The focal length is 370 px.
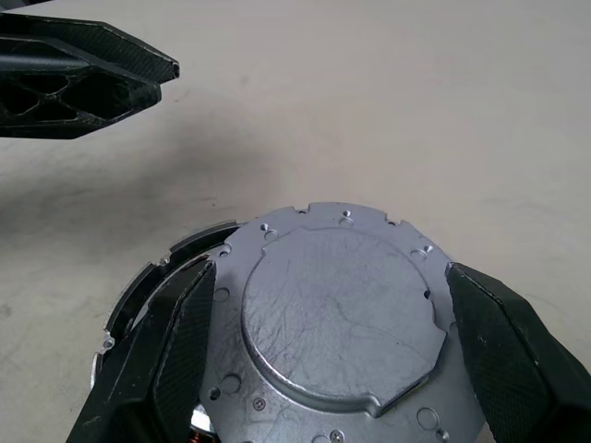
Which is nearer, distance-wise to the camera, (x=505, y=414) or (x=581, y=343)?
(x=505, y=414)

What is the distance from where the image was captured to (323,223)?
0.382 ft

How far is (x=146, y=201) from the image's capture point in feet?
0.59

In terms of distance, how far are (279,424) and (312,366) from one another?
1.4cm

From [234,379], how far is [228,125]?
164 millimetres

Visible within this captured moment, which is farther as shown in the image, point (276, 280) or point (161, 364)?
point (276, 280)

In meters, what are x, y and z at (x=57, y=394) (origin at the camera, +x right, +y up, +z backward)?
(-0.076, -0.057, -0.117)

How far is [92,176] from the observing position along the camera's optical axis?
19.5 cm

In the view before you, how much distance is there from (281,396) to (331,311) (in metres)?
0.02

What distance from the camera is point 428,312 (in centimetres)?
9.3

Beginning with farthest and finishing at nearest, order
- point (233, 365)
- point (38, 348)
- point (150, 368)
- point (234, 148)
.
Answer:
1. point (234, 148)
2. point (38, 348)
3. point (233, 365)
4. point (150, 368)

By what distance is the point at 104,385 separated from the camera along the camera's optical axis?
61mm

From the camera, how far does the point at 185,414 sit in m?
0.07

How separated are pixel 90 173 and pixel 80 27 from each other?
0.10 meters

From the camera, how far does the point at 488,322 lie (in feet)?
0.26

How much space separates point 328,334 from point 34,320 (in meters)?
0.12

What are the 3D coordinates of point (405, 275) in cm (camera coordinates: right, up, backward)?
(3.2, -1.6, -10.1)

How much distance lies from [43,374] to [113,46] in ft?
0.37

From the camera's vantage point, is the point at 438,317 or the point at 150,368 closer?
the point at 150,368

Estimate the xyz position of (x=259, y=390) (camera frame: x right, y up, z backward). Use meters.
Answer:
(-0.007, -0.040, -0.084)

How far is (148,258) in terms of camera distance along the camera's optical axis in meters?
0.15

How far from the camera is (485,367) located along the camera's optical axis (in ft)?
0.25

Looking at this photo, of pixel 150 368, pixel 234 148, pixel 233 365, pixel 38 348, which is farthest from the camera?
pixel 234 148
